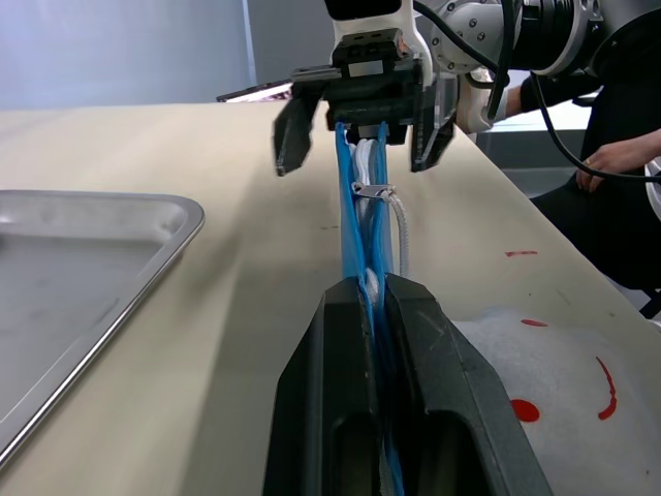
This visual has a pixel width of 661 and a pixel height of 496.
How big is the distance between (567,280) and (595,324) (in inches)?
1.45

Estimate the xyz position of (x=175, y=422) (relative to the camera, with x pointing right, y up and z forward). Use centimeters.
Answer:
(-6.2, -6.9, 15.9)

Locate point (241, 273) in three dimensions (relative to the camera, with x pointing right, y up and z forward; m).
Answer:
(-0.055, -0.016, 0.247)

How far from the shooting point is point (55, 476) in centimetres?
14.2

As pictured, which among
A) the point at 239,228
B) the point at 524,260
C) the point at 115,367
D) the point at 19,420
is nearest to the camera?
the point at 19,420

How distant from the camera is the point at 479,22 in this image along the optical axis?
0.282 meters

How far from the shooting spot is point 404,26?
0.747 feet

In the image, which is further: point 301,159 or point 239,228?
point 239,228

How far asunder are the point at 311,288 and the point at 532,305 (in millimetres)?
118

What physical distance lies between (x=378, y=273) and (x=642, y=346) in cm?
16.4

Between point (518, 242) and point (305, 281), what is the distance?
5.62 inches

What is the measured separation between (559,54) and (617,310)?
0.203 m

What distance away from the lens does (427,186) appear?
0.347 m

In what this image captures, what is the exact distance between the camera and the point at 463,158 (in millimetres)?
399

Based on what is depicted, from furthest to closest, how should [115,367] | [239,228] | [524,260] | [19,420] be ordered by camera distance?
[239,228], [524,260], [115,367], [19,420]

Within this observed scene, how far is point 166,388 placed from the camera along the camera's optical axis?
17.4cm

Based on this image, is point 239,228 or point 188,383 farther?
point 239,228

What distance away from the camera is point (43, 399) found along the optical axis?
0.161m

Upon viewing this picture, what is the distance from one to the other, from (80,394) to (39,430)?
0.019m

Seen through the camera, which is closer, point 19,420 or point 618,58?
point 19,420

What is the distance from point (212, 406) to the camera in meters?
0.165

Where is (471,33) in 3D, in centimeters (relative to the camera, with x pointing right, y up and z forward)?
(9.9, 15.1, 28.5)

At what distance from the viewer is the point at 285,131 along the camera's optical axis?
203 mm
